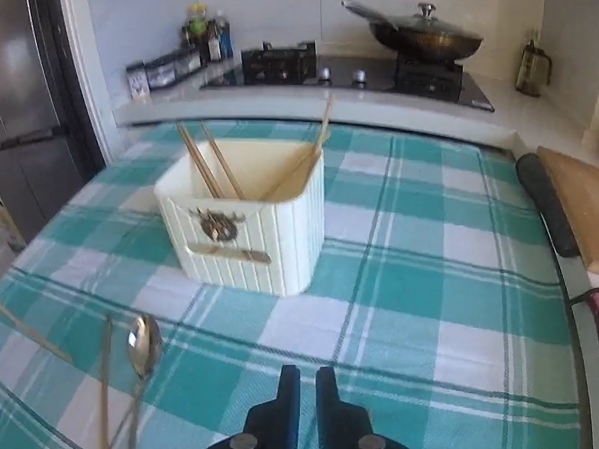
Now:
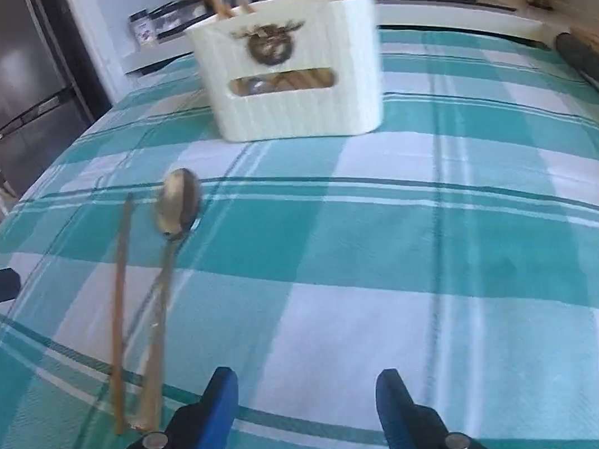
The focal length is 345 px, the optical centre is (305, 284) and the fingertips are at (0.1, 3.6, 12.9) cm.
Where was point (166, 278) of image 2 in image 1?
[137, 407]
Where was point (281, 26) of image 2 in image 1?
[227, 216]
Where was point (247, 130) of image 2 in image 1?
[201, 276]
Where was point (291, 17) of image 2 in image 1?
[236, 211]
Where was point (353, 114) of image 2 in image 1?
[283, 285]
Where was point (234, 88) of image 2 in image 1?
[191, 247]
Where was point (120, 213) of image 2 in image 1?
[102, 330]
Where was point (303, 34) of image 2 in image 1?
[245, 226]
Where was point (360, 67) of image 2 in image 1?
[290, 254]
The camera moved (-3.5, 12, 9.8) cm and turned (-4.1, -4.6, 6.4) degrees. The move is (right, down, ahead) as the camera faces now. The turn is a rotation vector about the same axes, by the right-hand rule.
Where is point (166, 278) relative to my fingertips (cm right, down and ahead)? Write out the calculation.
Same point in image 1: (137, 407)
Lens distortion: too large to triangulate
Depth by eye ~ 21.7 cm
Right of the camera ~ -9.2 cm
Down from the camera ~ -0.4 cm
From the fingertips = (right, down, depth) - fingertips = (-9.2, -0.4, 21.7) - (0.1, 3.6, 12.9) = (-9.3, -4.0, 8.8) cm
Between the fingers? no
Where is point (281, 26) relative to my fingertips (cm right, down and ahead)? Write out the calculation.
Same point in image 1: (227, 216)
Lens distortion: too large to triangulate
Depth by eye ~ 20.9 cm
Right of the camera ~ -1.9 cm
Down from the camera ~ -19.8 cm
From the fingertips = (right, down, depth) - fingertips = (-1.9, -19.8, 20.9) - (0.1, 3.6, 12.9) = (-2.0, -23.4, 8.0) cm
Between the fingers? no
